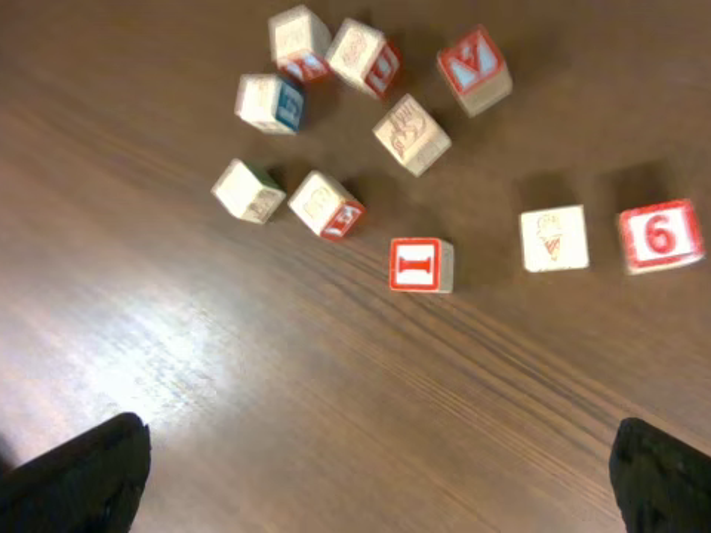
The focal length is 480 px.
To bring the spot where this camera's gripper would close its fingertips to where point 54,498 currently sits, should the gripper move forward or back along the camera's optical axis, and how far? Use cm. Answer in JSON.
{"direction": "back", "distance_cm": 2.4}

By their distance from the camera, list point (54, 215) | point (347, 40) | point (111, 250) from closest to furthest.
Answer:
point (347, 40), point (111, 250), point (54, 215)

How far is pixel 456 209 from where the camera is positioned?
0.30 metres

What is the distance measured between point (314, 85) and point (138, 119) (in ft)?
0.59

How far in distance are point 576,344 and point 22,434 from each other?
495 millimetres

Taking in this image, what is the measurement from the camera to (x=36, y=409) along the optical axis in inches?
18.10

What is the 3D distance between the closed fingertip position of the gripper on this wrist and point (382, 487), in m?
0.23

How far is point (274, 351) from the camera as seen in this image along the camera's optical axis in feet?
1.15

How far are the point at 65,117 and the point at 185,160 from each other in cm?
17.1

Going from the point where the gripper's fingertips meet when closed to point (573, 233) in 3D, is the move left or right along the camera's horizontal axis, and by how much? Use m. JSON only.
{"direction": "right", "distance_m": 0.107}

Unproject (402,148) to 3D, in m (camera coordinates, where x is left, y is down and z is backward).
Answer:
(-0.028, -0.070, -0.284)

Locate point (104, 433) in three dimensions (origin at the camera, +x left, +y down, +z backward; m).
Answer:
(0.043, 0.029, -0.084)

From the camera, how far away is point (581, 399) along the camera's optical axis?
0.26m

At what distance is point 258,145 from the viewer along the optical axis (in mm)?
371

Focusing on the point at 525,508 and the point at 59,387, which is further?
the point at 59,387

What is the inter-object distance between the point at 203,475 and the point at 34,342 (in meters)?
0.23

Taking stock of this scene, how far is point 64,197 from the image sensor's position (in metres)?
0.47

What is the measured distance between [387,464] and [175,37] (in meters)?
0.39

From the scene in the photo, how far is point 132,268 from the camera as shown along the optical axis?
0.42 metres

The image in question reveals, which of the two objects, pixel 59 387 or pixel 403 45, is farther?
pixel 59 387

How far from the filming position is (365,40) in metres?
0.30

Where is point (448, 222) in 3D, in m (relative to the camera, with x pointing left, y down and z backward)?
(-0.059, -0.027, -0.299)

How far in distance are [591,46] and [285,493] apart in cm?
34.7

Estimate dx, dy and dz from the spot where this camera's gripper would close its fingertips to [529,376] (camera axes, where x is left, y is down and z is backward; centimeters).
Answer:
(-9.5, 2.9, -17.5)

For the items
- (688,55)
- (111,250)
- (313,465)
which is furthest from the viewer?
(111,250)

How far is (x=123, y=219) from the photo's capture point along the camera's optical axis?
16.91 inches

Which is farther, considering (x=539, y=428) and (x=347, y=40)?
(x=347, y=40)
